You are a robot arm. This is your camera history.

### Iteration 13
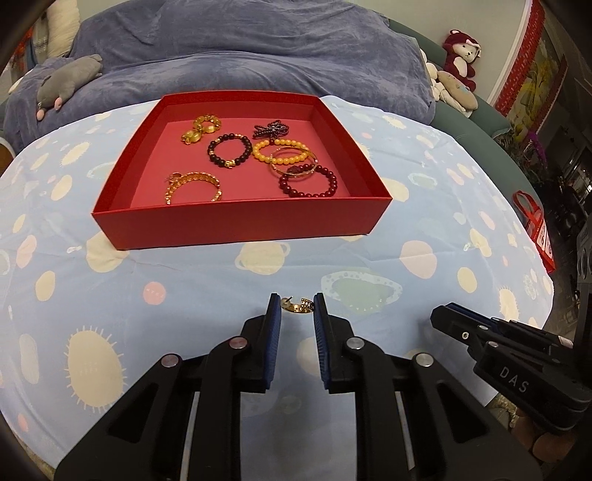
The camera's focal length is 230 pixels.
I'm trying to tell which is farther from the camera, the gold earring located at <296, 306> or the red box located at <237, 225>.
red box
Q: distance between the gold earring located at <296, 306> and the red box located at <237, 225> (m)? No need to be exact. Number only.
0.08
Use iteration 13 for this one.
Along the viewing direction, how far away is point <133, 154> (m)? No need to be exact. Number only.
0.18
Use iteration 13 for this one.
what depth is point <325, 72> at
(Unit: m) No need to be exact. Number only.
0.79

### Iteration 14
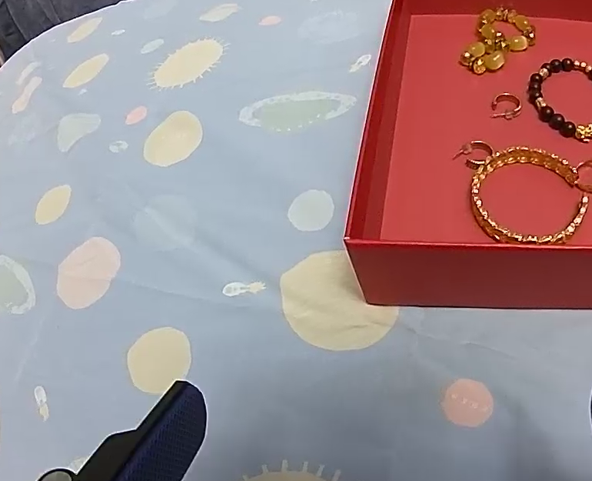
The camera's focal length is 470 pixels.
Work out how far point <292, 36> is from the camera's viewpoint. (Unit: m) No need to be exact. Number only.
0.34
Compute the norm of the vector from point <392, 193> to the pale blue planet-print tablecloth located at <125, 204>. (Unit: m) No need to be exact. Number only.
0.16
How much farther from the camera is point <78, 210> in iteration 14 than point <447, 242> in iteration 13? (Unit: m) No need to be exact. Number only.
0.05
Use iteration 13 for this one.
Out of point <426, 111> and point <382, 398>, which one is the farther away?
point <426, 111>
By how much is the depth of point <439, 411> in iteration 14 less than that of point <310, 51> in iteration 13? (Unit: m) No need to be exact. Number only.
0.73
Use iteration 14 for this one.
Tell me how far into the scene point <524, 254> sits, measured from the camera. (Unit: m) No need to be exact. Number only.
0.14
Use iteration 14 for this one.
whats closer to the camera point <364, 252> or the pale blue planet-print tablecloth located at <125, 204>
point <364, 252>
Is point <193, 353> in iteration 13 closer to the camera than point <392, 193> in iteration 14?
yes
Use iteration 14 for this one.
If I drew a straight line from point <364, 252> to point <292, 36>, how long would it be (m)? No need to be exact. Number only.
0.24
